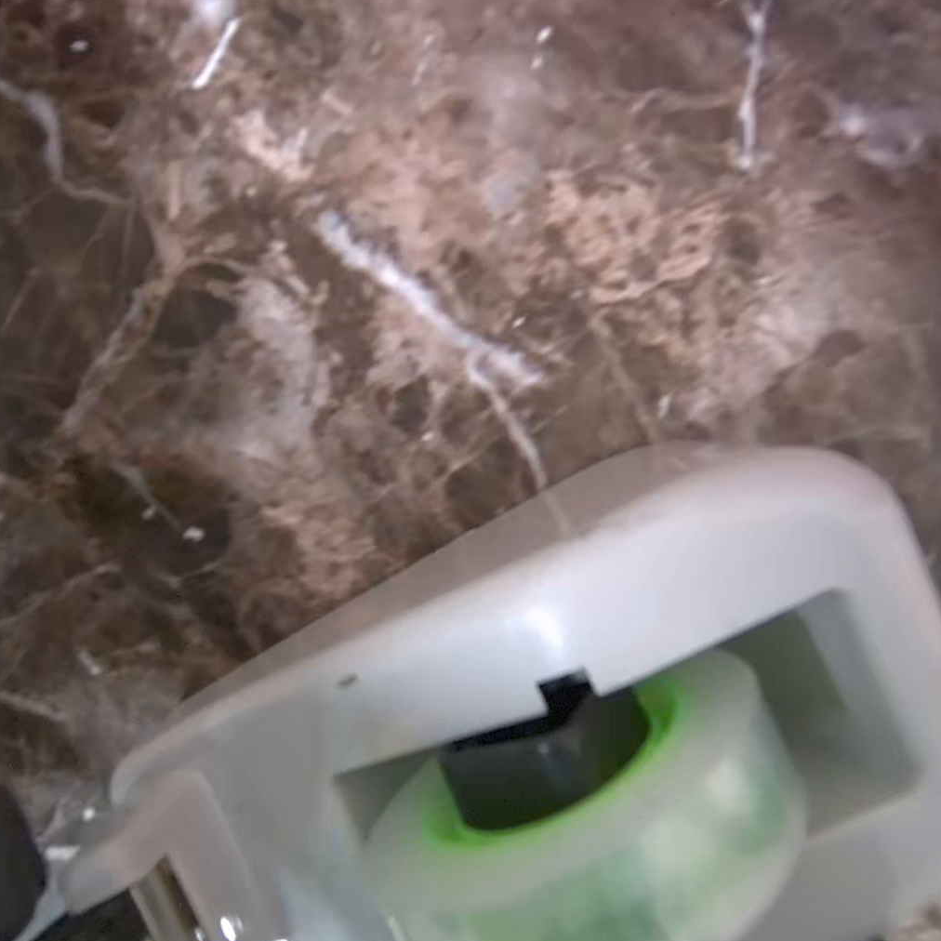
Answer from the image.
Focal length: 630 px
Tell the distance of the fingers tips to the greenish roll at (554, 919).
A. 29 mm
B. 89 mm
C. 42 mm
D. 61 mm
C
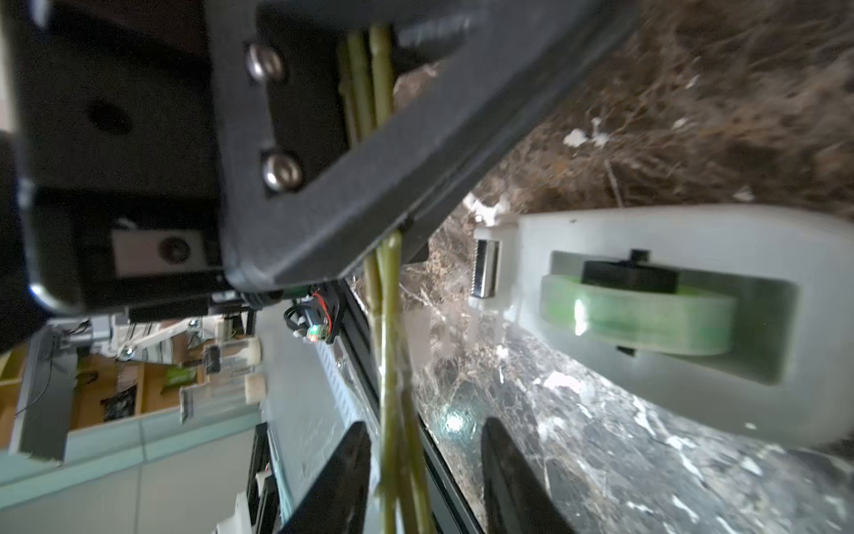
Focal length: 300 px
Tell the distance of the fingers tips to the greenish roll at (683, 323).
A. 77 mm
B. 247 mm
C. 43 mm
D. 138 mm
A
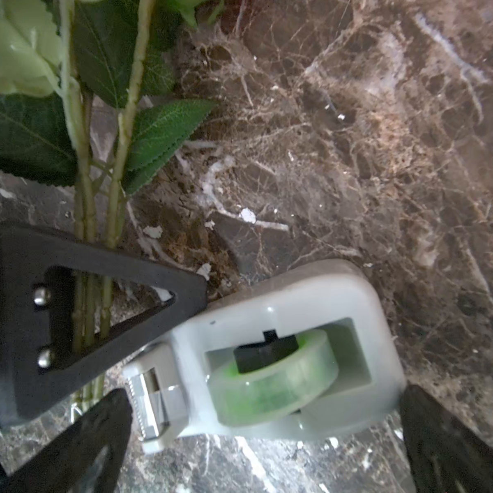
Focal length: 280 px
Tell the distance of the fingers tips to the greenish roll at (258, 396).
3 mm.
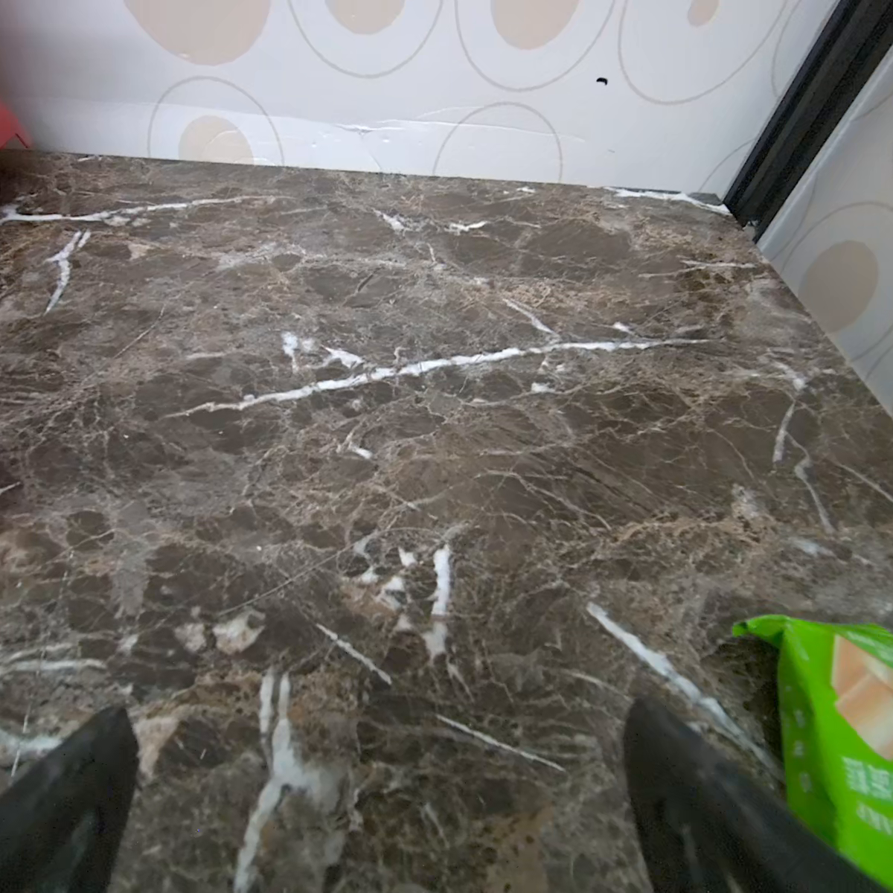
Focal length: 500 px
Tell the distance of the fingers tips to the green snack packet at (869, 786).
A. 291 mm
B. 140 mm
B
